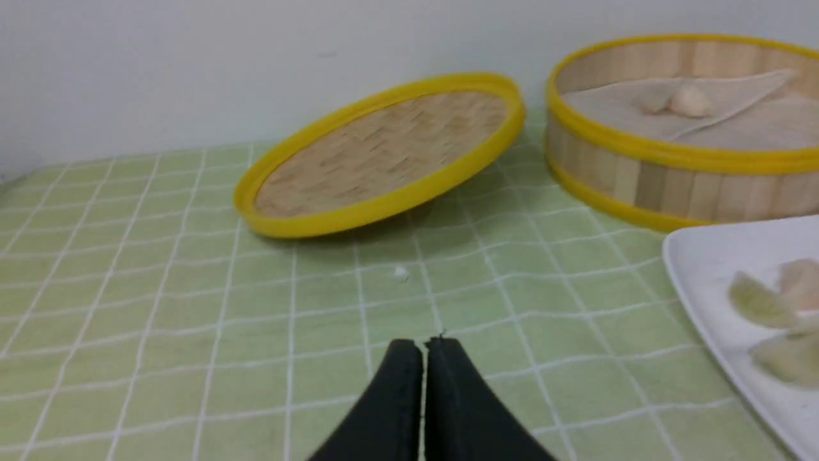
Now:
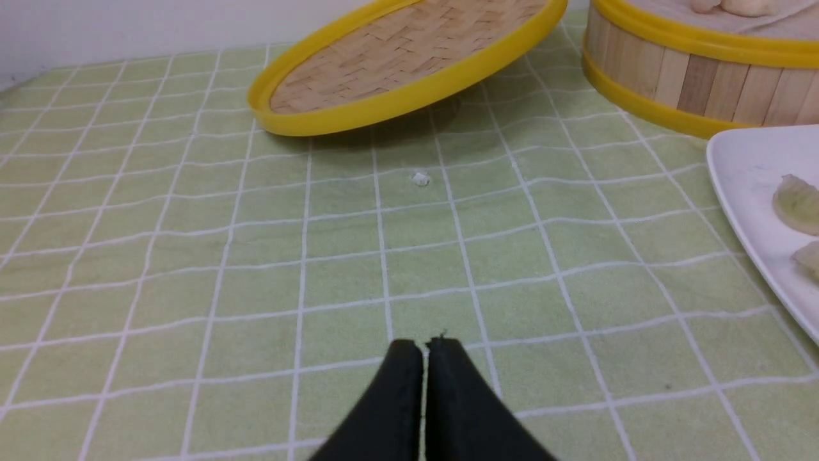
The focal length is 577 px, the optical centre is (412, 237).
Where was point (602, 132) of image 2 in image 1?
[568, 227]
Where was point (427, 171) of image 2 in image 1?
[406, 267]
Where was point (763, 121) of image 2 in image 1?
[713, 218]
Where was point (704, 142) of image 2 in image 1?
[661, 238]
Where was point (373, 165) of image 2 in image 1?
[355, 261]
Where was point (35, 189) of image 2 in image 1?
[25, 289]
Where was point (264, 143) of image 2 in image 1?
[250, 241]
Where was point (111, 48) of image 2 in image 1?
[101, 147]
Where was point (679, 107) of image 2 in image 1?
[636, 204]
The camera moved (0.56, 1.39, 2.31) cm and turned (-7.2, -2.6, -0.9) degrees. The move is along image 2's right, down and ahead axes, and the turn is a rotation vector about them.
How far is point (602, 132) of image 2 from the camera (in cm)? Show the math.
Same point in image 1: (568, 227)
Lens distortion: small
Corrected for the turn = (568, 227) rotated by (7.2, 2.6, 0.9) degrees = (599, 156)
Disparity in y = 156 - 132 = 24 px
Pixels from centre = 156 - 237 = -81 px
Depth = (focal length · move down - pixels from centre · move ahead) / disparity = (577 · 1.39 - (-81) · 2.31) / 24 = (802.03 - (-187.11)) / 24 = 989.14 / 24 = 41.2 cm
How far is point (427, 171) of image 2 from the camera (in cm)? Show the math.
Same point in image 1: (406, 267)
Lens distortion: small
Corrected for the turn = (406, 267) rotated by (7.2, 2.6, 0.9) degrees = (432, 194)
Disparity in y = 194 - 171 = 23 px
Pixels from centre = 194 - 237 = -43 px
Depth = (focal length · move down - pixels from centre · move ahead) / disparity = (577 · 1.39 - (-43) · 2.31) / 23 = (802.03 - (-99.33)) / 23 = 901.36 / 23 = 39.2 cm
